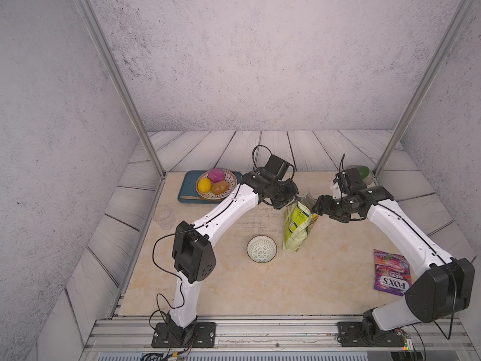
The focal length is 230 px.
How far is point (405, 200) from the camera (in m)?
1.055
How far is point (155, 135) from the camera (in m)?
1.095
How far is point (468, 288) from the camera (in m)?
0.434
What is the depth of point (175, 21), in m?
0.758
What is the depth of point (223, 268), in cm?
90.1
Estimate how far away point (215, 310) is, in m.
0.805
